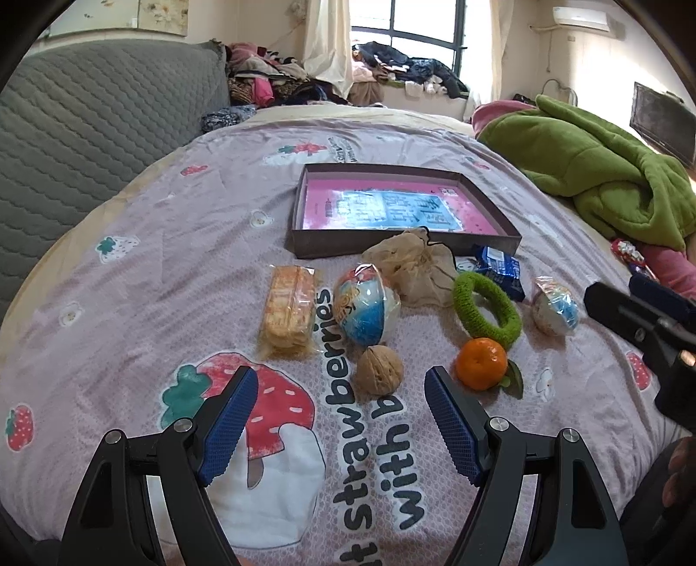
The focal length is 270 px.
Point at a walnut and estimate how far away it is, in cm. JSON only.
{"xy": [380, 368], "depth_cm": 16.9}
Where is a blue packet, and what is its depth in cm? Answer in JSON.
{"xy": [501, 268], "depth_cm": 25.2}
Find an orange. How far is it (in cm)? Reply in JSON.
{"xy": [482, 360], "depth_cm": 16.6}
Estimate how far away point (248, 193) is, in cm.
39.6
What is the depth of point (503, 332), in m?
0.185
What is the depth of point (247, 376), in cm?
10.6
